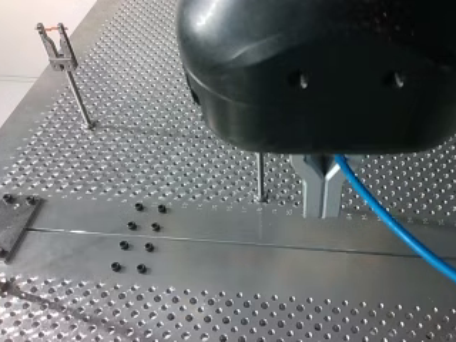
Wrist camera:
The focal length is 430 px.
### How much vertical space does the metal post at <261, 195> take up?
I'd say 2.6 inches.

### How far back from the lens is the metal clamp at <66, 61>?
23.1 inches from the camera.

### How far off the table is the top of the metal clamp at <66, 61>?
Its top is 5.9 inches up.

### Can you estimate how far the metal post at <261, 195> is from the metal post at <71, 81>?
Approximately 12.4 inches.

